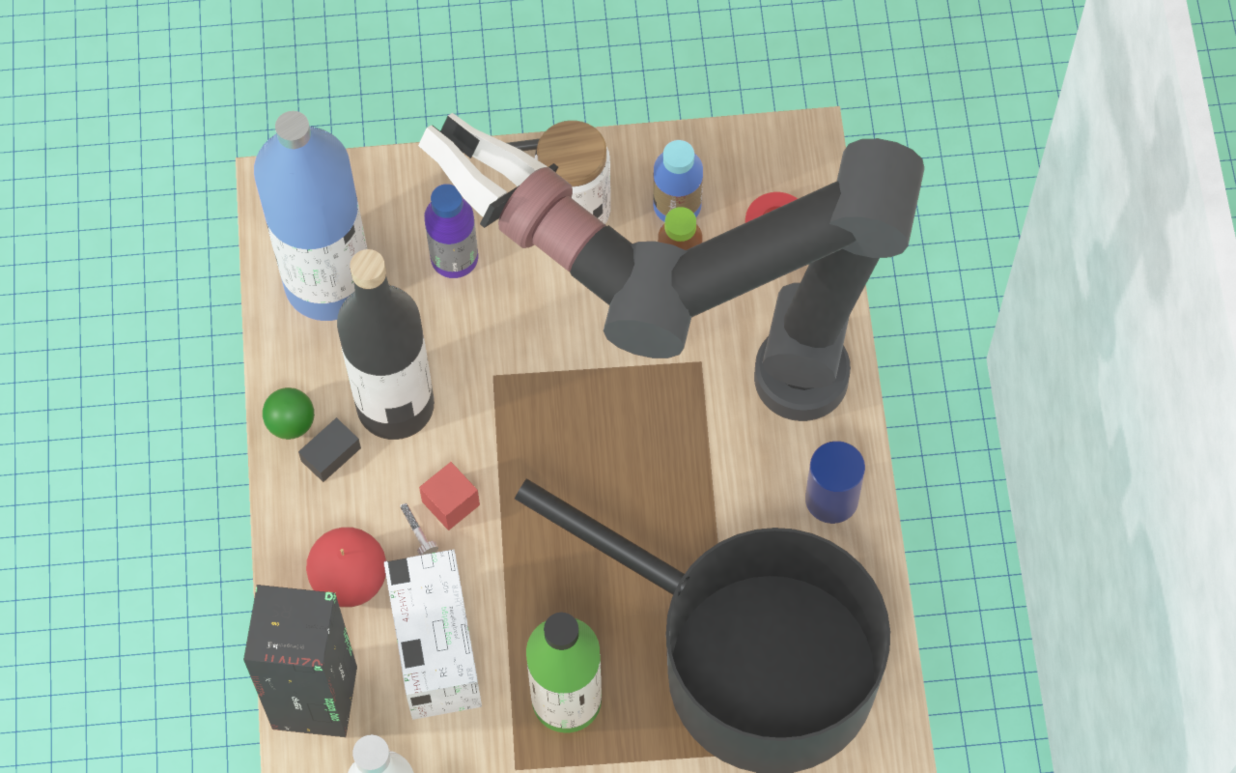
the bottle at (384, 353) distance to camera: 2.5 m
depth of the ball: 2.6 m
